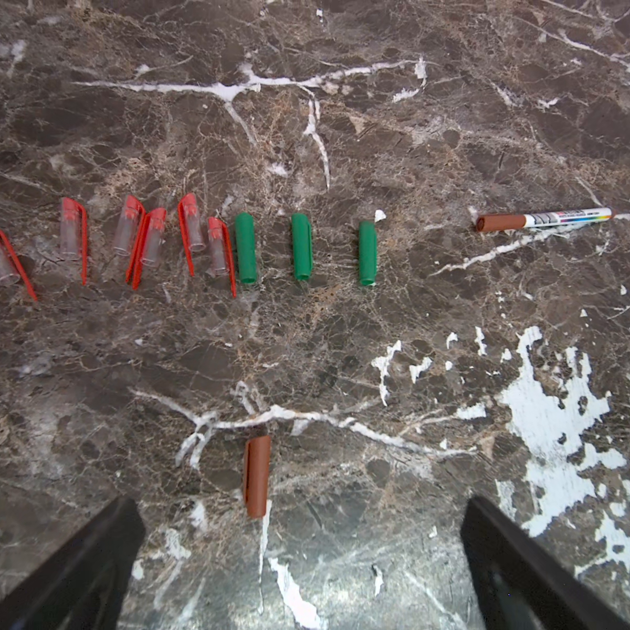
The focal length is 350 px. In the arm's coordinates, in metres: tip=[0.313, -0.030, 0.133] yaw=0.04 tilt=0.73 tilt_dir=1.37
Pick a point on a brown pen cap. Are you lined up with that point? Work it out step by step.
Brown pen cap: pixel (257, 476)
Spot straight below the gripper: (251, 458)
Gap right in the picture ≈ 0.005 m
Gap up in the picture ≈ -0.010 m
Picture right, in the arm's axes = (cos(yaw), sin(yaw)) = (cos(0.04), sin(0.04)) = (0.999, 0.040)
Picture up, in the arm's axes = (-sin(yaw), cos(yaw)) = (-0.040, 0.999)
Move = gap right × picture right + gap up × picture up = 0.005 × (0.999, 0.040) + (-0.010) × (-0.040, 0.999) = (0.005, -0.010) m
Target = tip + move = (0.313, -0.030) + (0.005, -0.010) = (0.318, -0.040) m
Length of the move = √(0.005² + (-0.010)²) = 0.011 m
Lined up (within 0.02 m)? 0.011 < 0.02, so yes
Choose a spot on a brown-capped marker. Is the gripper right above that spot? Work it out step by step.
Brown-capped marker: pixel (544, 220)
Spot straight below the gripper: (251, 458)
Gap right in the picture ≈ 0.236 m
Gap up in the picture ≈ 0.165 m
Picture right, in the arm's axes = (cos(yaw), sin(yaw)) = (cos(0.04), sin(0.04)) = (0.999, 0.040)
Picture up, in the arm's axes = (-sin(yaw), cos(yaw)) = (-0.040, 0.999)
Move = gap right × picture right + gap up × picture up = 0.236 × (0.999, 0.040) + 0.165 × (-0.040, 0.999) = (0.229, 0.174) m
Target = tip + move = (0.313, -0.030) + (0.229, 0.174) = (0.542, 0.144) m
Length of the move = √(0.229² + 0.174²) = 0.288 m
Lined up (within 0.02 m)? 0.288 ≥ 0.02, so no
